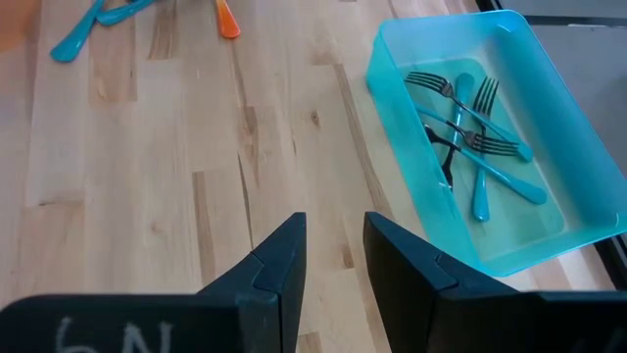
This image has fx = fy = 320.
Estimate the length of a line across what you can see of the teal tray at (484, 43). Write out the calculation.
Physical size ≈ 19.4 cm
Opposite edges: (400, 167), (573, 100)
Apparent size = √((573 - 400)² + (167 - 100)²) = 186 px
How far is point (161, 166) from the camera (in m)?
0.288
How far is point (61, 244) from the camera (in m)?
0.252
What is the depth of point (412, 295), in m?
0.071
